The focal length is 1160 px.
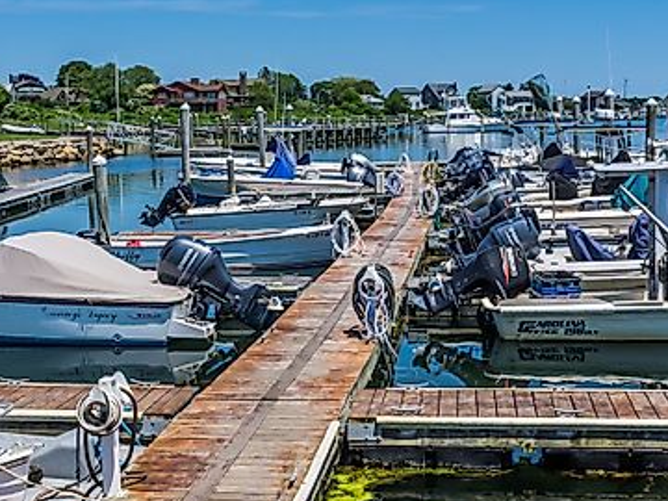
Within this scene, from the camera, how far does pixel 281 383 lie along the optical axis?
44.8 feet

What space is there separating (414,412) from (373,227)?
1662 cm

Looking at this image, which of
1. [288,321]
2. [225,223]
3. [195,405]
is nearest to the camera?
[195,405]

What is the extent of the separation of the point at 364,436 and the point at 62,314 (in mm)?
7547

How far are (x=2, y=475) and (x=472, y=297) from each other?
38.6 ft

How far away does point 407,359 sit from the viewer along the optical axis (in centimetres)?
1894

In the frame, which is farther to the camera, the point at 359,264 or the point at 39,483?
the point at 359,264

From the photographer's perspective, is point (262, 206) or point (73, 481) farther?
point (262, 206)

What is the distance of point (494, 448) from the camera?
12.1 metres

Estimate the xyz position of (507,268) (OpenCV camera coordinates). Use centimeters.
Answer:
(281, 28, 1899)

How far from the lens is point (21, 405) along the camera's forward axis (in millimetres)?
12801

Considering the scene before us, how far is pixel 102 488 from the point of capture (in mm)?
9920

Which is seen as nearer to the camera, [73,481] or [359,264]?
[73,481]

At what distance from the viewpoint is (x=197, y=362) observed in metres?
18.6

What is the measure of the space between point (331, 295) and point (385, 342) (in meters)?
3.23

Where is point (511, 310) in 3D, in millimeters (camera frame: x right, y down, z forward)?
(2737, 927, 18140)

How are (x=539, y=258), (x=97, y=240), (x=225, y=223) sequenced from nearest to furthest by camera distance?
(x=539, y=258), (x=97, y=240), (x=225, y=223)

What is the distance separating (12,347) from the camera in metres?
18.6

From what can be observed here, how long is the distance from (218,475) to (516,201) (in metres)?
17.3

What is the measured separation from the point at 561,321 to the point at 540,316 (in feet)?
1.06

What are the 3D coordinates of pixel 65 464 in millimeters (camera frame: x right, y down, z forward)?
(-2357, 1880, 10160)

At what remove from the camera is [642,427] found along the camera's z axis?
39.1ft

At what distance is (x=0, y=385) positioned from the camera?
1380 centimetres
